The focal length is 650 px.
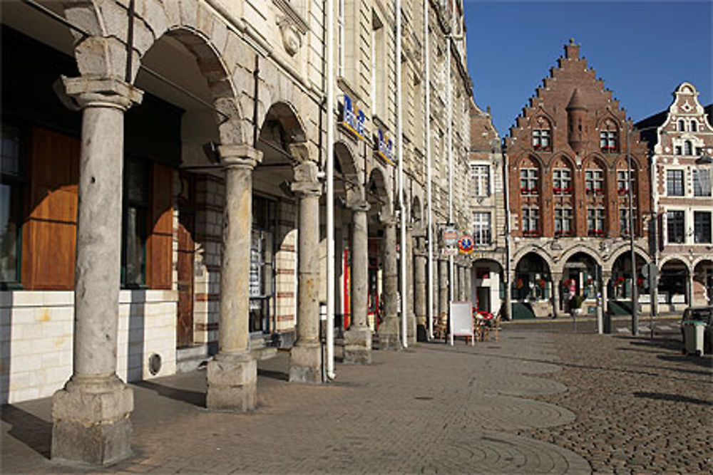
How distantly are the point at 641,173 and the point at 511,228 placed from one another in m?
10.8

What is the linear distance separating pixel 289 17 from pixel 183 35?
341 centimetres

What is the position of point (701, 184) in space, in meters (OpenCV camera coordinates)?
(25.18, -3.90, 47.06)

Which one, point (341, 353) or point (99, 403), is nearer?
point (99, 403)

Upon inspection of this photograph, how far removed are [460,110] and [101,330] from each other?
30779mm

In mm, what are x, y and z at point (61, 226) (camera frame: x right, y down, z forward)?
(-4041, -156, 8852)

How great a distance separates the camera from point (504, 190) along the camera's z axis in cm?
4753

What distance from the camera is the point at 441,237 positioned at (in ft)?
72.3

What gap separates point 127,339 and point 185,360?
214 cm

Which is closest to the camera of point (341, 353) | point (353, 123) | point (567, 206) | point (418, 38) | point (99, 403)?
point (99, 403)

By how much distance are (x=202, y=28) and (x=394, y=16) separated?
11337 millimetres

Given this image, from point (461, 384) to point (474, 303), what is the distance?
35876mm

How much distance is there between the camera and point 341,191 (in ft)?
61.0

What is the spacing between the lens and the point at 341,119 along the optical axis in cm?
1250

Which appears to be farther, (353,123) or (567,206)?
(567,206)

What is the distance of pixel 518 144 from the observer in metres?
48.4

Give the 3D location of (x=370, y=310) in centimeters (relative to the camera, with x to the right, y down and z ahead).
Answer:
(55, 288, 2556)

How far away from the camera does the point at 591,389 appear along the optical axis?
10.9 meters

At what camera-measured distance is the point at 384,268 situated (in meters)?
16.8

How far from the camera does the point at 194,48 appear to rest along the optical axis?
767 centimetres

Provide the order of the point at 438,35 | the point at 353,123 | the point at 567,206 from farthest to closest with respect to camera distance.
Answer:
the point at 567,206
the point at 438,35
the point at 353,123

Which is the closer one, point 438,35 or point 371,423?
point 371,423

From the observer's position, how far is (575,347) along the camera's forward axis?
20156 millimetres
